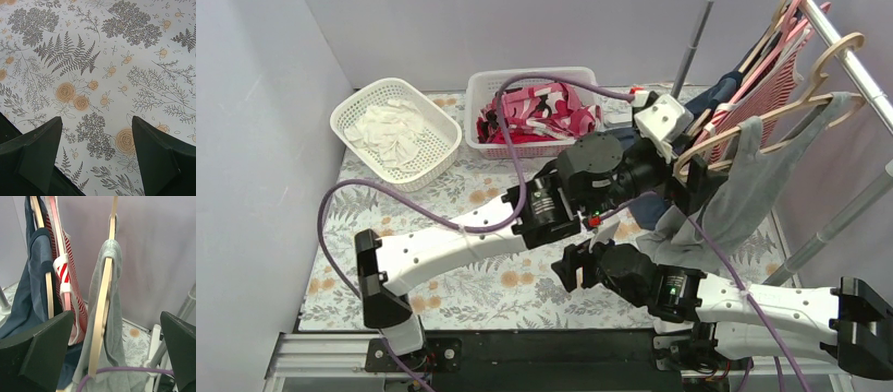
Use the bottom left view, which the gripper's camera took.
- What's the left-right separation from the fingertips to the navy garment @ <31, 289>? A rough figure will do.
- Estimate: 25cm left.
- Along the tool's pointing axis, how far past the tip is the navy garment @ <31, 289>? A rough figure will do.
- Roughly 22cm.
